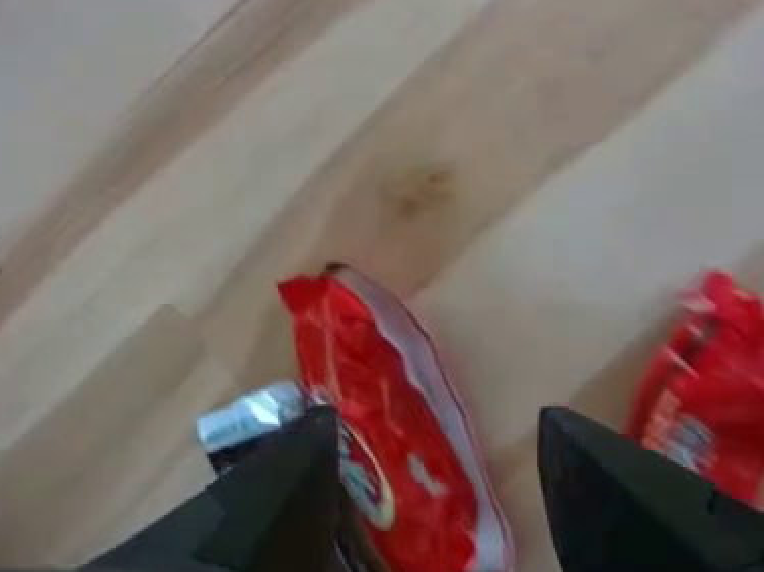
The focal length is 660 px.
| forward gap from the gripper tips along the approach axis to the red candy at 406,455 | 3.4 cm |
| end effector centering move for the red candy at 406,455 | 0.4 cm to the left, 2.5 cm down |
